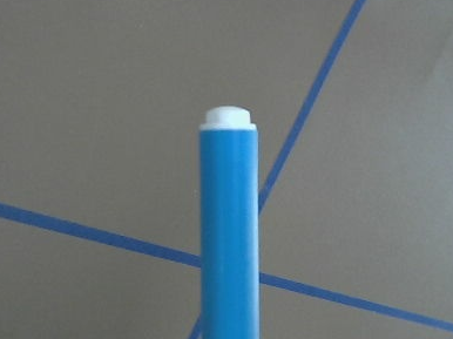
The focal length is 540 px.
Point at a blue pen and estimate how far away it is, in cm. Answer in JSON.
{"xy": [227, 131], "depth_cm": 13.1}
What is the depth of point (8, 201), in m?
0.38
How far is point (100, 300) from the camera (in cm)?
43.0
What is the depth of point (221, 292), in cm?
12.8
